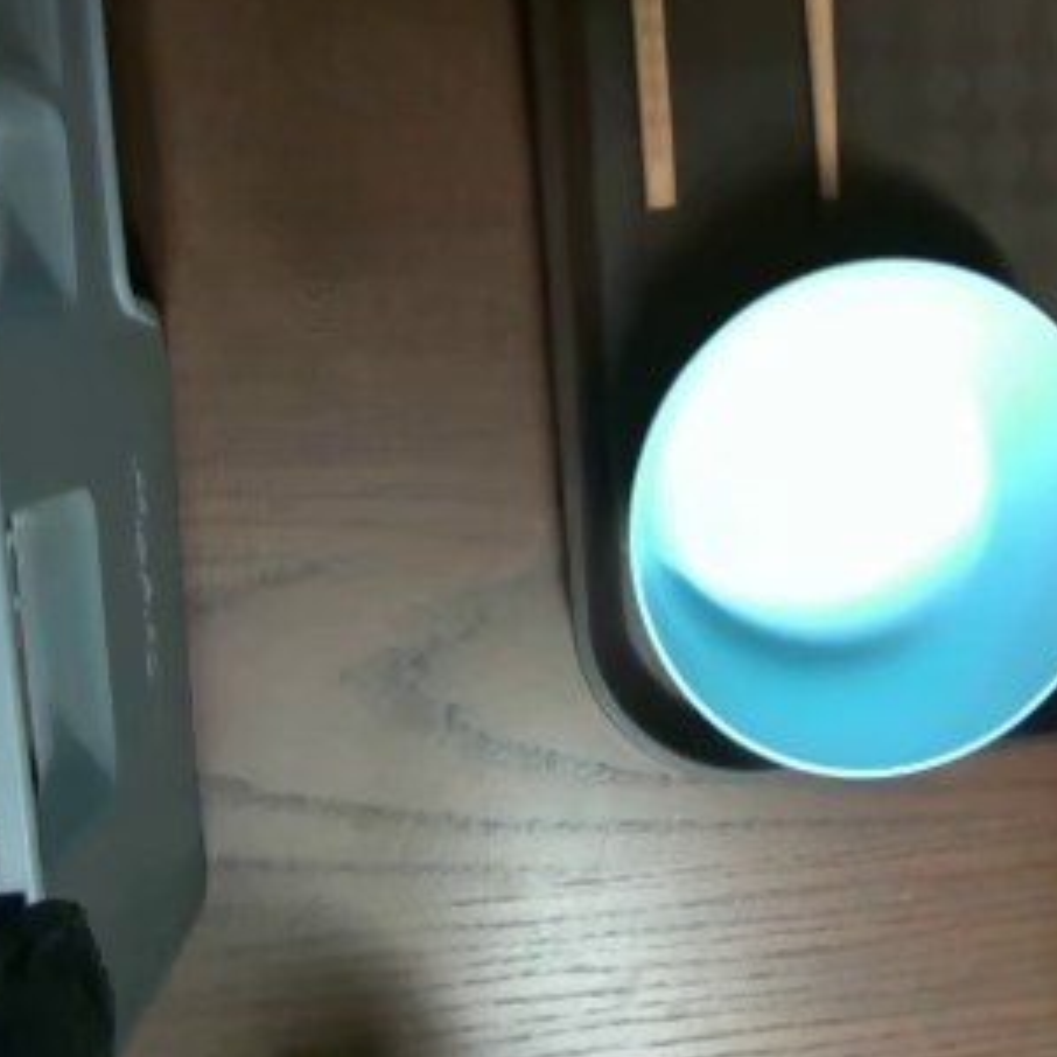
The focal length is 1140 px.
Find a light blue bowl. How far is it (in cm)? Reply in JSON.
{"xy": [880, 701], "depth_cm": 28.9}
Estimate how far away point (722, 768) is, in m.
0.31
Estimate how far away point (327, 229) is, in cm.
27.5
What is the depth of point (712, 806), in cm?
31.7
